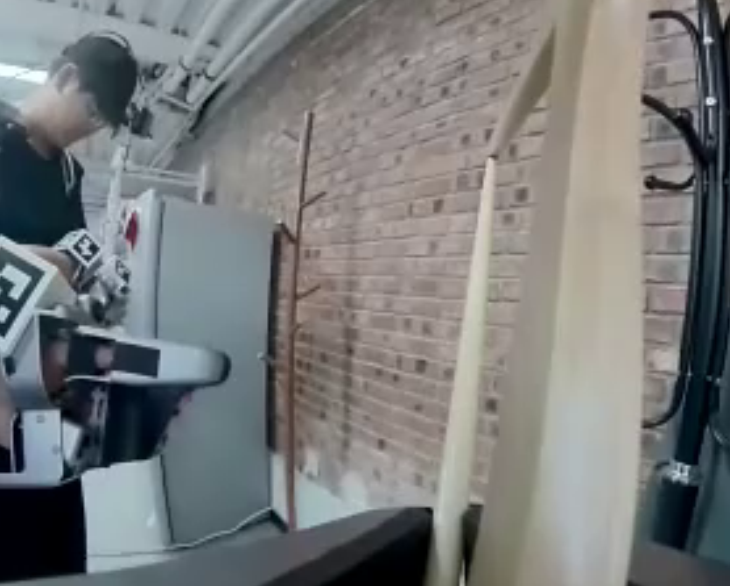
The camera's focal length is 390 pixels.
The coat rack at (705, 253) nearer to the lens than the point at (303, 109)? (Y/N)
Y
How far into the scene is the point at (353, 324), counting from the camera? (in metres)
The camera is 1.43 m from the point at (353, 324).
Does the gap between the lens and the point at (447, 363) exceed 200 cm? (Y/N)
N
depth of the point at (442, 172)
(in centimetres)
Close to 112 cm.
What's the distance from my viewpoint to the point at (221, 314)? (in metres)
About 1.73 m.
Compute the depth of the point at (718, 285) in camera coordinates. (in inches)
About 14 in.
